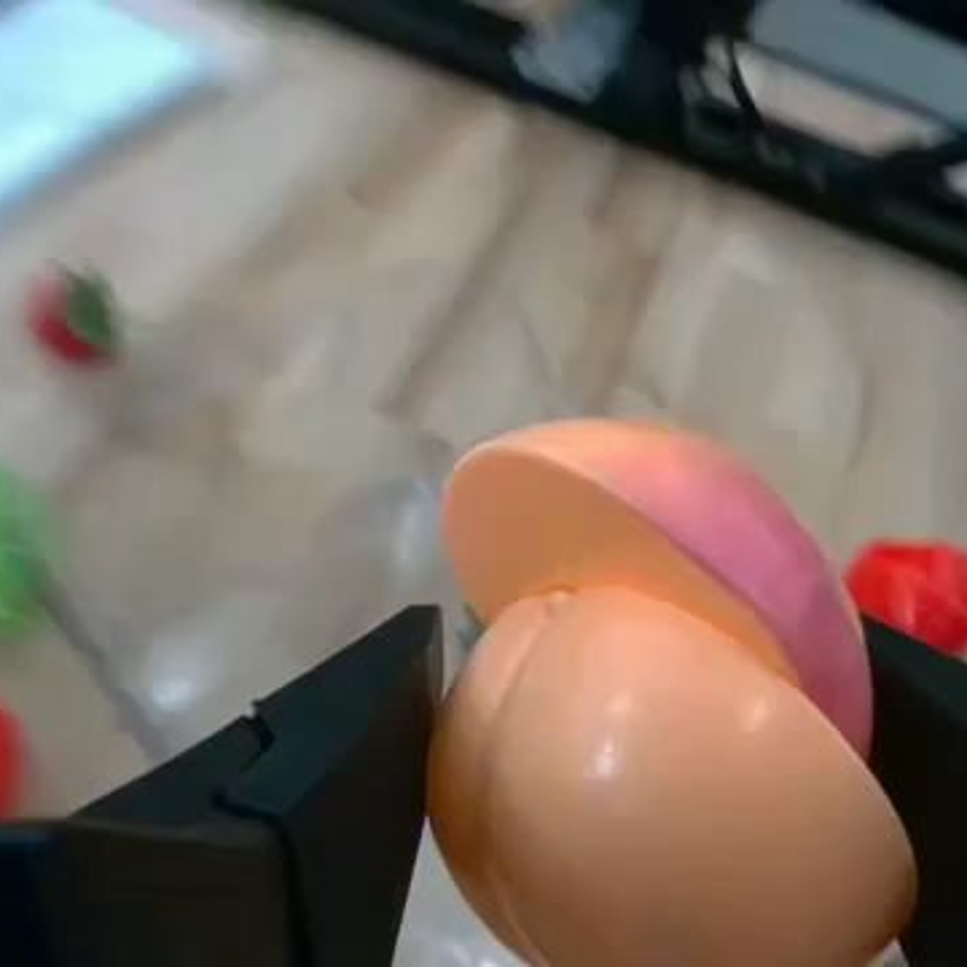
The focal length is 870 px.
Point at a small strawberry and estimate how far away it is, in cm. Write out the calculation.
Location: (71, 307)
Edges: (72, 272), (72, 361)
Size in the image = 361 − 272 = 89 px
Actual size ≈ 3.6 cm
Depth = focal length × actual size ÷ size in the image = 870 × 3.6 ÷ 89 = 35.2 cm
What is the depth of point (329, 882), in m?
0.07
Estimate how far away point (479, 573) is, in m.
0.10
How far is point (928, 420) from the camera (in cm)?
46.9
